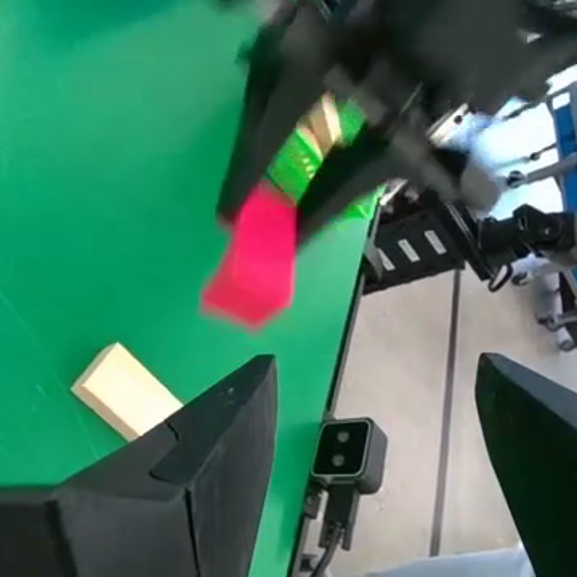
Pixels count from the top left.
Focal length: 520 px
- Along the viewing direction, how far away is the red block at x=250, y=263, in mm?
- 213mm
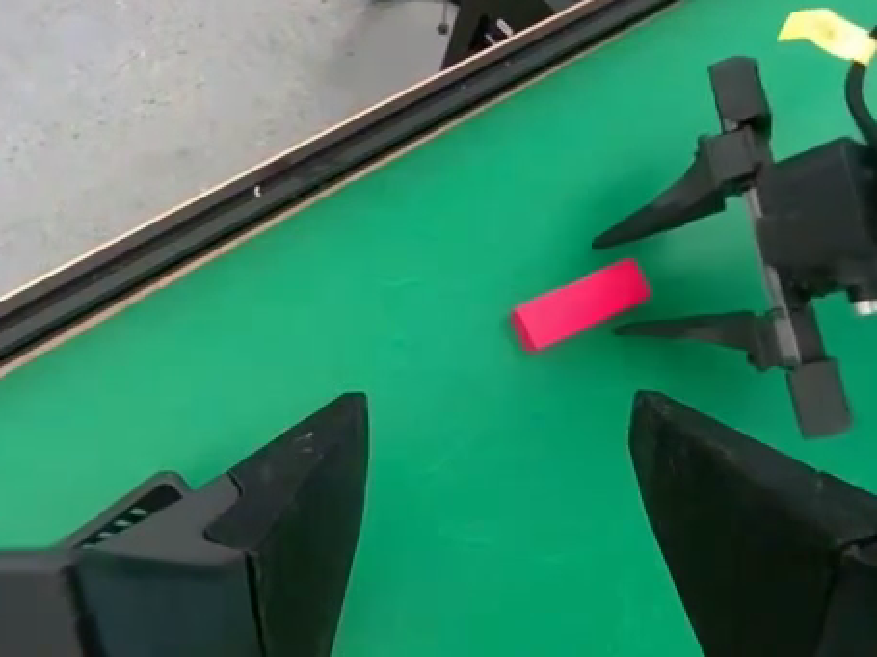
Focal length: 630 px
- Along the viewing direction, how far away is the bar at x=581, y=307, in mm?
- 330mm
